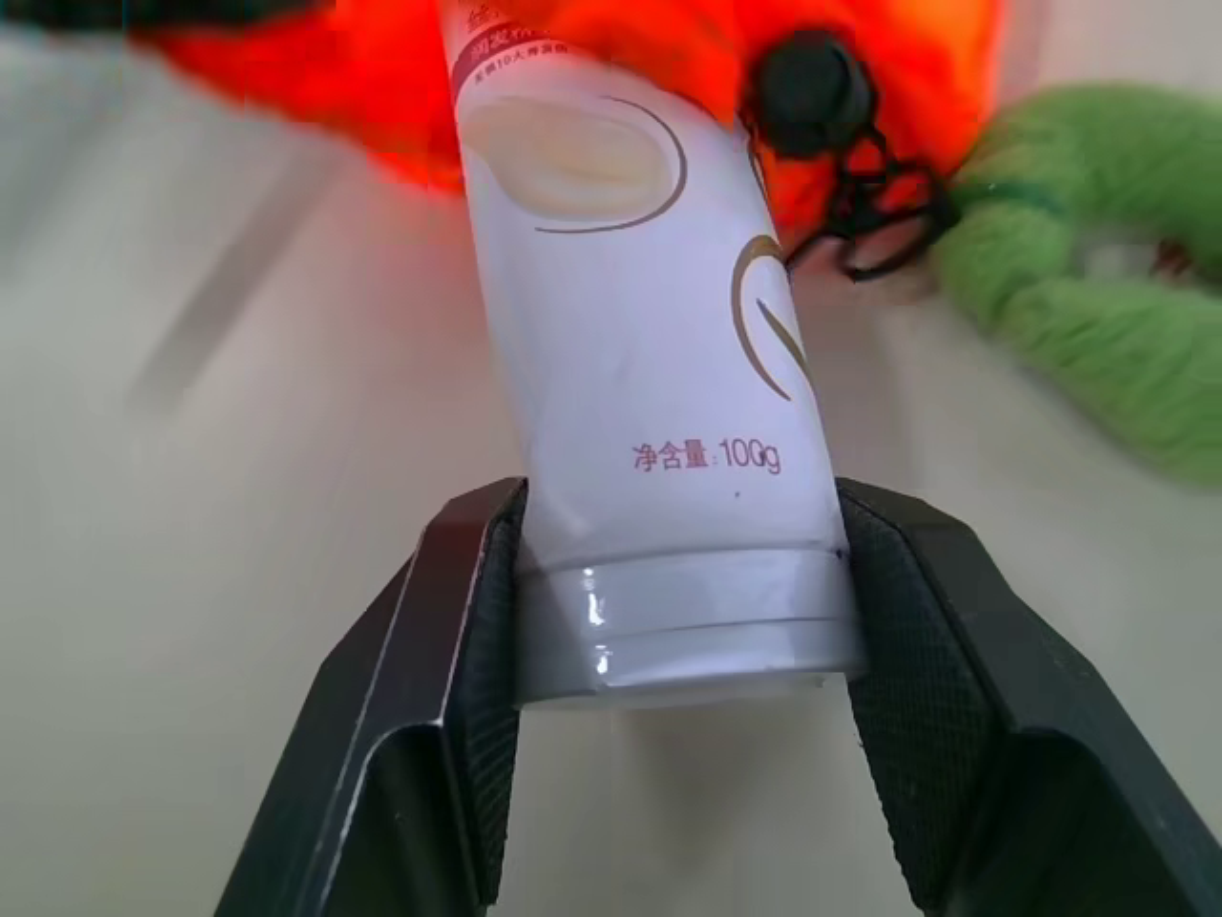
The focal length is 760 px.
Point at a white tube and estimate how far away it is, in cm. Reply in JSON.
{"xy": [684, 572], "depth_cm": 7.7}
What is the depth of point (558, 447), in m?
0.088
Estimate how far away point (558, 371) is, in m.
0.092
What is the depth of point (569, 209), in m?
0.101
